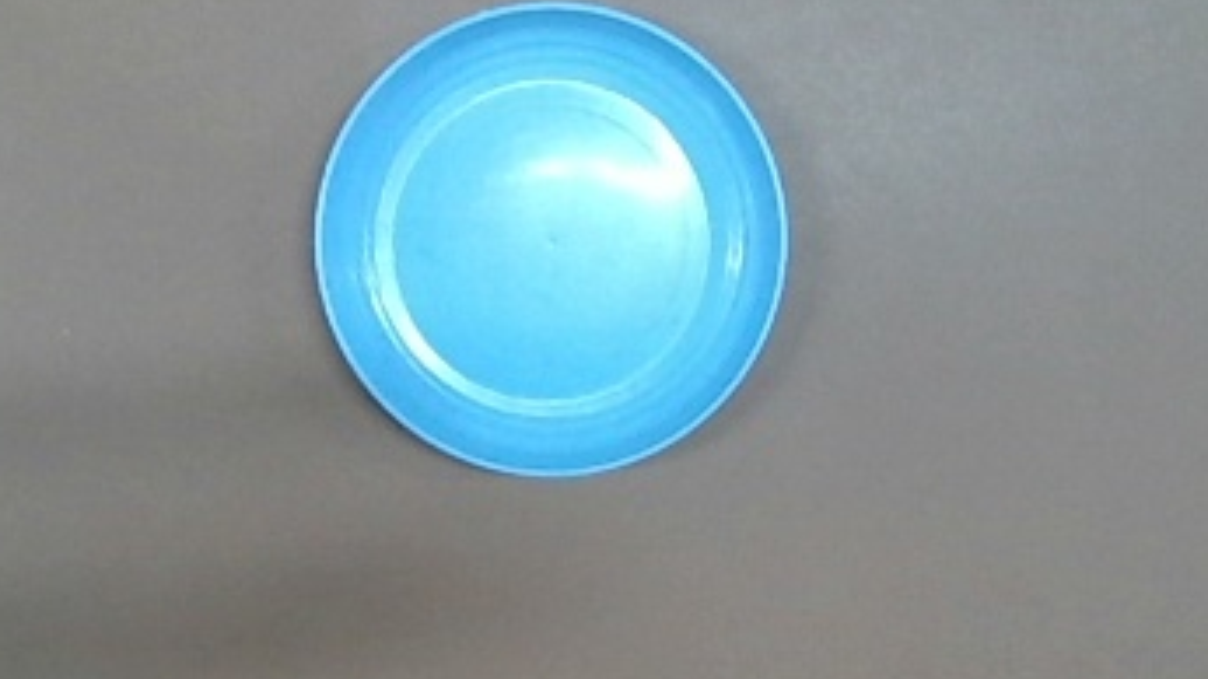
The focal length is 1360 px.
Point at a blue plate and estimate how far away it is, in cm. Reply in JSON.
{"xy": [554, 243], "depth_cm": 58.4}
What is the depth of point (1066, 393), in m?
0.596
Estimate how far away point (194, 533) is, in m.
0.605
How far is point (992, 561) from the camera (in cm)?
60.7
